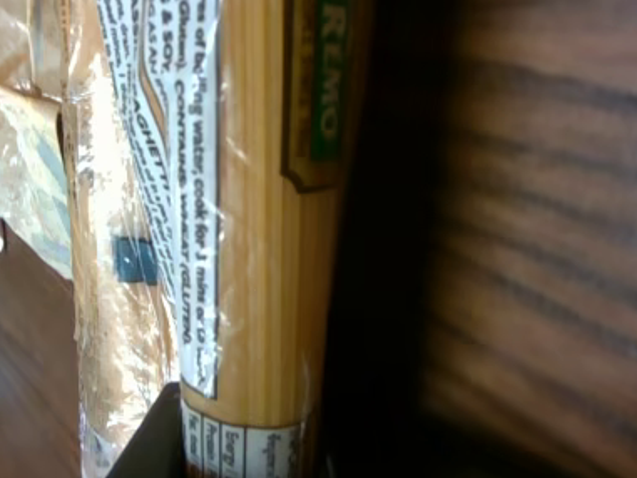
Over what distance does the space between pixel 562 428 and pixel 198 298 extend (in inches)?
1.95

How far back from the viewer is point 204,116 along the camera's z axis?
0.180 ft

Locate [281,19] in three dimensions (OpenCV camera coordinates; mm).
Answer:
(-4, -22, 52)

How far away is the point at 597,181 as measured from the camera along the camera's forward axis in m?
0.066

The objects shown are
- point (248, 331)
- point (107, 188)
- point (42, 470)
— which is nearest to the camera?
point (248, 331)

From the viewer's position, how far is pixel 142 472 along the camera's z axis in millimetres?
60

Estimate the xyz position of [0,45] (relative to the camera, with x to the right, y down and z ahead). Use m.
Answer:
(-0.090, -0.055, 0.142)

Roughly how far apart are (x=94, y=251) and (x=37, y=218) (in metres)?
0.053

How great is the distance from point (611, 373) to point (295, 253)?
0.133ft

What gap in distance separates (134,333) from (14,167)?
71 mm

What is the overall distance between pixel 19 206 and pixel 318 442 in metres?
0.135

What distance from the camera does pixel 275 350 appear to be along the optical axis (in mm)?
61

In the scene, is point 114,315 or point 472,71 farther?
point 114,315

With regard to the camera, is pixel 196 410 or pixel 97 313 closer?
pixel 196 410

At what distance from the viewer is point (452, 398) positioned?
0.085 metres

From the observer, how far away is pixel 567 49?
0.216 ft

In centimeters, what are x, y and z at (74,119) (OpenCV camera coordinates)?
(-5.6, -2.8, 11.8)

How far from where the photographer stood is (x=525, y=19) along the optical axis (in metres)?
0.068

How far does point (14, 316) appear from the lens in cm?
27.7

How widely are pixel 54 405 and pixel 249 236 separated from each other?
0.233m

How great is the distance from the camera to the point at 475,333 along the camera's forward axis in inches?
3.17

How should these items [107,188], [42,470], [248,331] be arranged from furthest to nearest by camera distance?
[42,470] > [107,188] > [248,331]

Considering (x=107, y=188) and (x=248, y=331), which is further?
(x=107, y=188)
